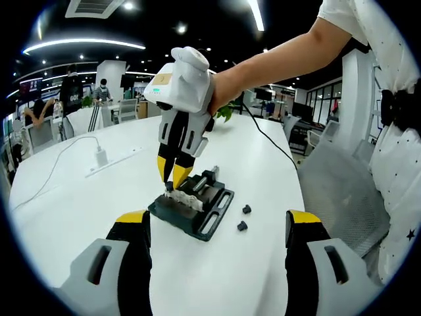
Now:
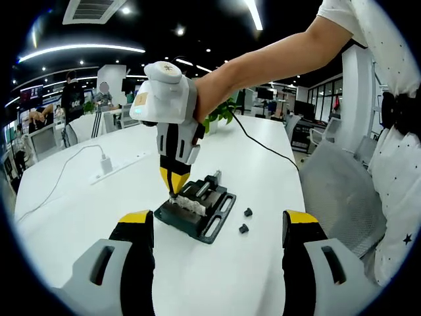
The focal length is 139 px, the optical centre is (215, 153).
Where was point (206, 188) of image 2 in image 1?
[204, 183]
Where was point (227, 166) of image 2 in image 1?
[225, 162]
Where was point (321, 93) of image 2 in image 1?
[320, 96]
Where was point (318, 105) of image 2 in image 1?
[316, 107]
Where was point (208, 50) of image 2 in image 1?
[208, 49]
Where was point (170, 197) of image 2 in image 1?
[165, 191]
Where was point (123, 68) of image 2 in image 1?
[123, 64]
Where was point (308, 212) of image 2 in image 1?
[309, 211]
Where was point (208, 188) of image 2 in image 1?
[205, 183]
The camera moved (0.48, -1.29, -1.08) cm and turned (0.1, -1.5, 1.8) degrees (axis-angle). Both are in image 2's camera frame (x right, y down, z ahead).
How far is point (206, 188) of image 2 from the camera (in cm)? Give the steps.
Match in image 1: (204, 183)
Lens distortion: small
Corrected for the turn = (204, 183) rotated by (-0.1, 1.5, -1.8) degrees = (209, 183)
Disparity in y = 183 - 188 = -5 px, too small to triangulate
Estimated depth ~ 31.2 cm
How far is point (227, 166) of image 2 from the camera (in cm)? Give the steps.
Match in image 1: (225, 162)
Lens distortion: small
Corrected for the turn = (225, 162) rotated by (-0.1, 1.5, -1.8) degrees = (229, 162)
Disparity in y = 162 - 166 = -4 px, too small to triangulate
Estimated depth ~ 49.3 cm
